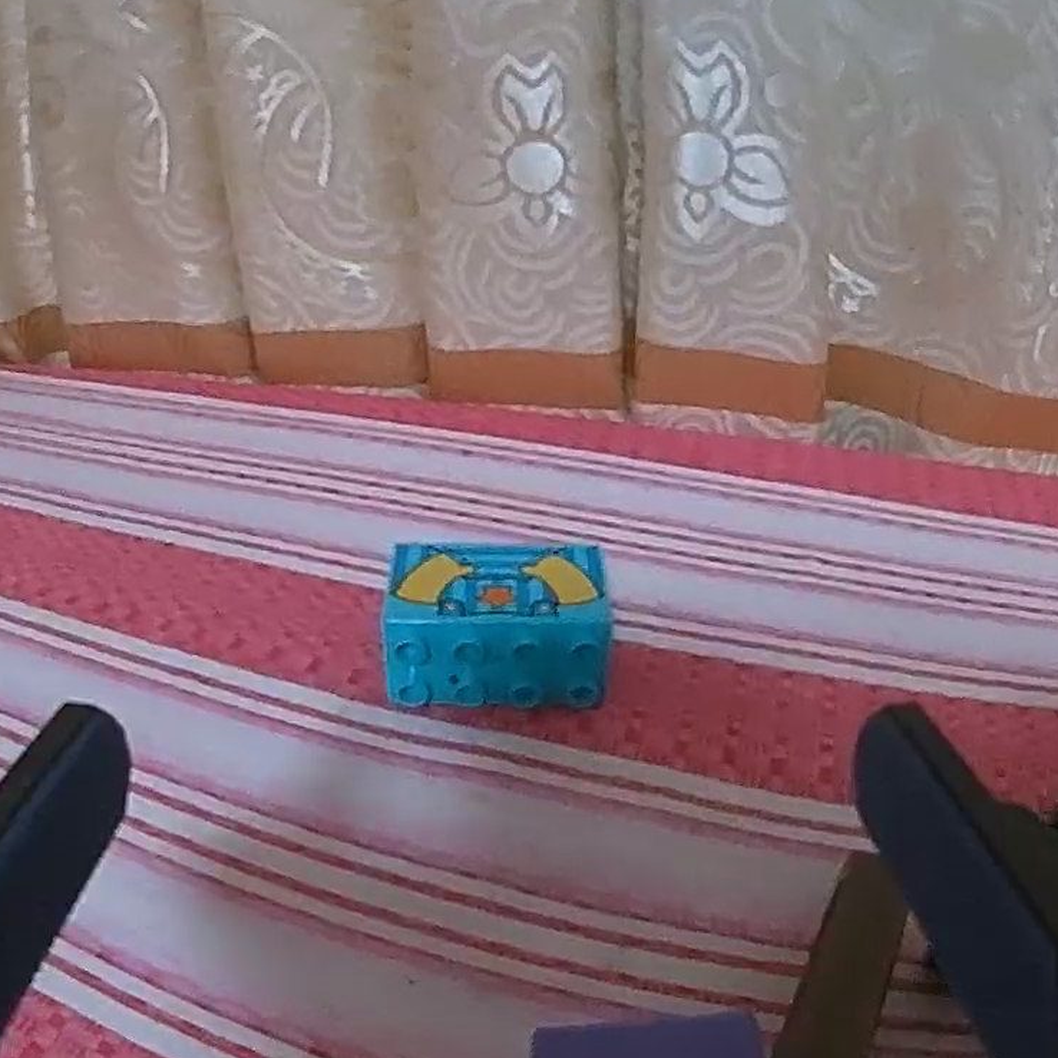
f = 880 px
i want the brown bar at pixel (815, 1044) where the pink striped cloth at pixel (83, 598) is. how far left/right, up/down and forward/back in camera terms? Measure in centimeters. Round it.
left: 20cm, up: 6cm, forward: 16cm
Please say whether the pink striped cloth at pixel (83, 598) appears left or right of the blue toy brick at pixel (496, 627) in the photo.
left
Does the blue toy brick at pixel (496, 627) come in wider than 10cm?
no
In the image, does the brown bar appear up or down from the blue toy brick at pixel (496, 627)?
down
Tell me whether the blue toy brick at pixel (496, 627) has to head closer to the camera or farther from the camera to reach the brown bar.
closer
